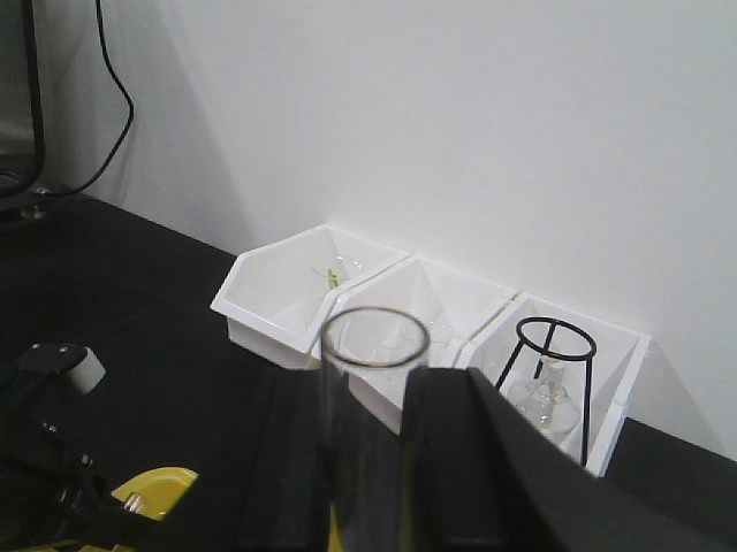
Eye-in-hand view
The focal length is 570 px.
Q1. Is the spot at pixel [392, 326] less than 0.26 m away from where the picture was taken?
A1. Yes

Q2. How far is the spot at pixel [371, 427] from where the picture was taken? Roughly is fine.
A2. 0.10 m

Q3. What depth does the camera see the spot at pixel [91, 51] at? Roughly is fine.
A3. 1.06 m

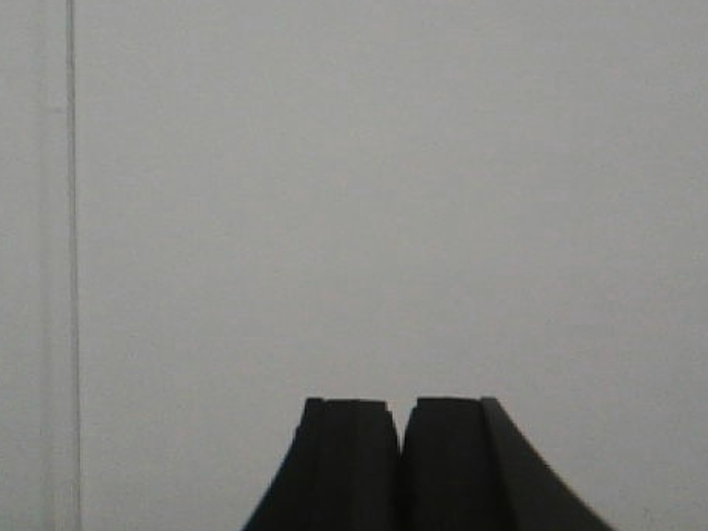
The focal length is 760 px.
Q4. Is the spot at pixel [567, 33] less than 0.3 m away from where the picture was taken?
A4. No

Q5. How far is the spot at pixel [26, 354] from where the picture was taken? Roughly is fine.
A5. 0.91 m

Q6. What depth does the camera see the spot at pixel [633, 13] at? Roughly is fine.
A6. 0.81 m

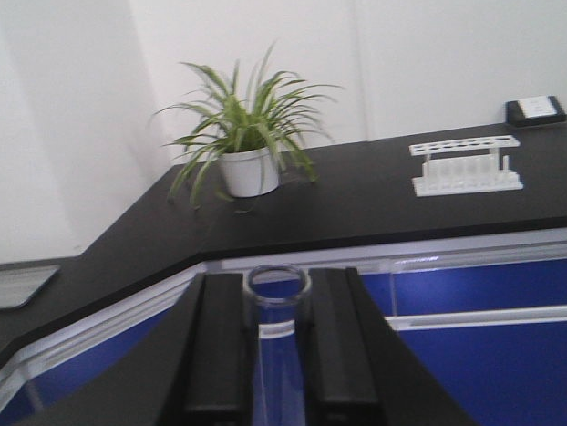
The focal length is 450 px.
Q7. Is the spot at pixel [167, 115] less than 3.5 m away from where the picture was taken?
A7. Yes

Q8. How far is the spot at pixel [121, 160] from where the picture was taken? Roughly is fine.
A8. 1.24 m

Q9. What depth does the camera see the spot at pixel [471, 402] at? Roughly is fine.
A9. 1.05 m

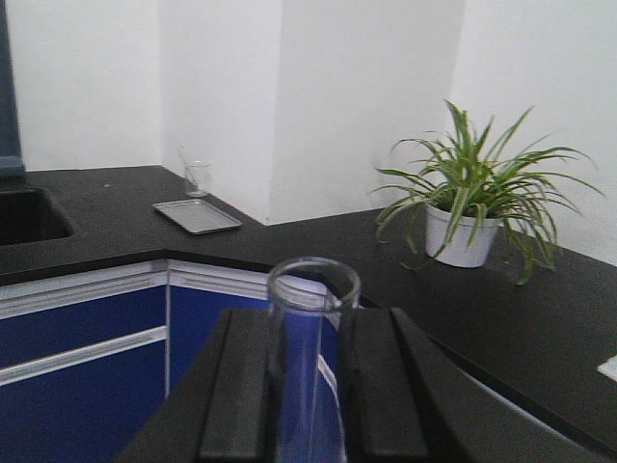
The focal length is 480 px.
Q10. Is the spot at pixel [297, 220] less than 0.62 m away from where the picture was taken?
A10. No

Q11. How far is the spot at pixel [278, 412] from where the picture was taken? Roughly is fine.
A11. 0.09 m

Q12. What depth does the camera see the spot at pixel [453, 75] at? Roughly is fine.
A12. 1.54 m

